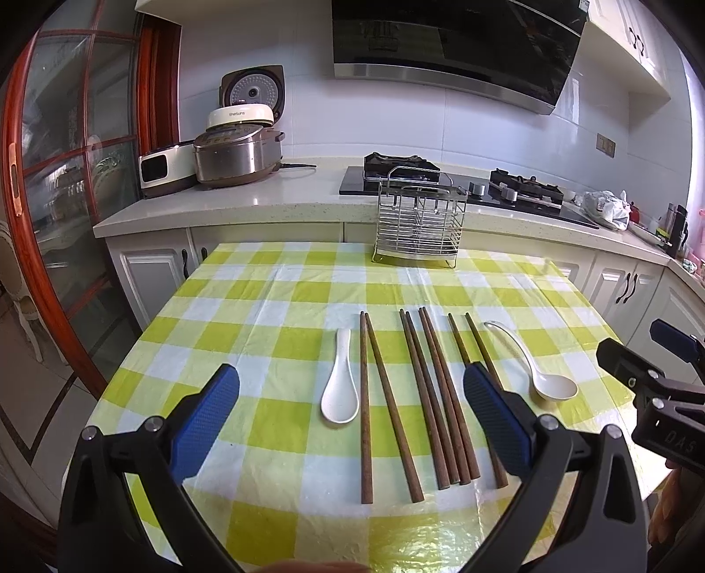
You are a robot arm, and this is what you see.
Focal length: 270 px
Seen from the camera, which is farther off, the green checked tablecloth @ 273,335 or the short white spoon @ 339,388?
the green checked tablecloth
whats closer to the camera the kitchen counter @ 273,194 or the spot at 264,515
the spot at 264,515
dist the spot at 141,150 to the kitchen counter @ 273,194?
33 in
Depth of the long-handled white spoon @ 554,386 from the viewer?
10 in
